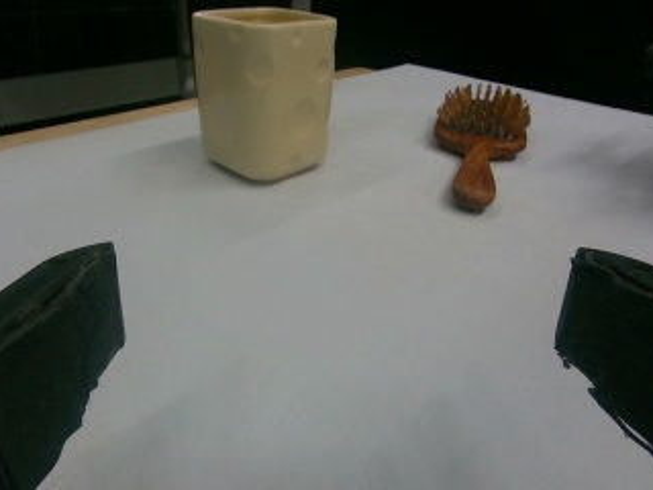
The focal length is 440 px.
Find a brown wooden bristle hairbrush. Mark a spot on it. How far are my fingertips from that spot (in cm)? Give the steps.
Where the fingertips would meet: at (335, 274), depth ~ 11.4 cm
Brown wooden bristle hairbrush: at (482, 121), depth ~ 41.1 cm
Forward = object depth - fingertip depth = 41.1 - 11.4 = 29.7 cm
Right of the fingertips ~ 16.2 cm
Down from the fingertips ~ -12.3 cm
Total distance = sqrt(forward**2 + right**2 + down**2) = sqrt(29.7**2 + 16.2**2 + (-12.3)**2) = 36.0 cm
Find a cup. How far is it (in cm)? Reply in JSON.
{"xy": [264, 45], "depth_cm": 27.9}
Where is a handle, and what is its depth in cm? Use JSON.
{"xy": [474, 178], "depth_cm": 31.7}
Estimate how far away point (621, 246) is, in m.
0.282
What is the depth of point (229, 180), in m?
0.343
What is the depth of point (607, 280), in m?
0.079
